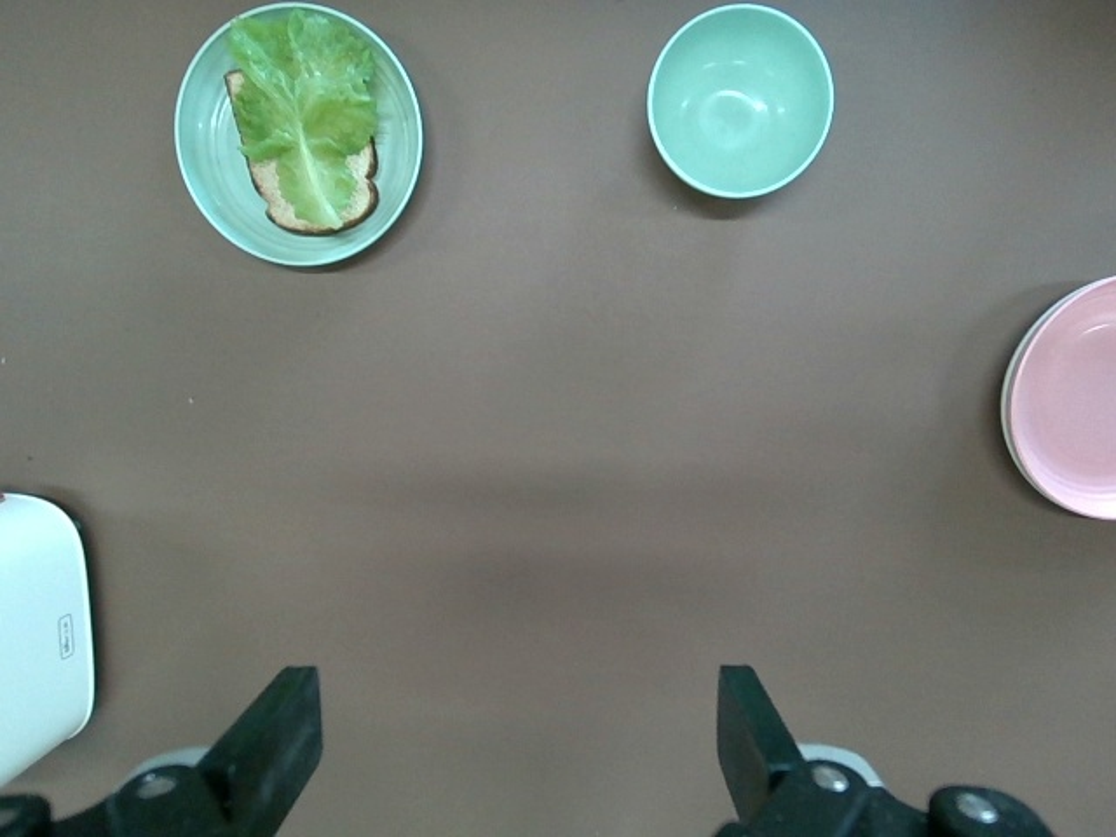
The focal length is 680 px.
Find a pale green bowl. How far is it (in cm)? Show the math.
Pixel: (743, 102)
Endpoints: (646, 102), (834, 102)
Span in pixels = 834 - 646 = 188 px
Real span ~ 13.8 cm
Distance from the camera = focal length * real span / span in pixels = 680 * 13.8 / 188 = 49.9 cm
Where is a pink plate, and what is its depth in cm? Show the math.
Pixel: (1075, 400)
Endpoints: (1058, 302), (1058, 504)
Span in pixels = 504 - 302 = 202 px
Real span ~ 16.2 cm
Distance from the camera = focal length * real span / span in pixels = 680 * 16.2 / 202 = 54.5 cm
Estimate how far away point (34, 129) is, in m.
0.562
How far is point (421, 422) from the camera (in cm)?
58.1
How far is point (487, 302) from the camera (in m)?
0.565
